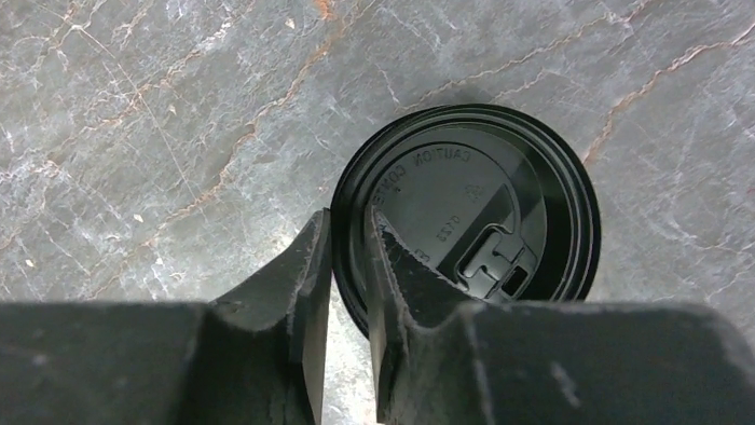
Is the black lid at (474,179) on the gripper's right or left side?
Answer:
right
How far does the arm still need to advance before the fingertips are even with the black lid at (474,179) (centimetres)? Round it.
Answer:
2 centimetres
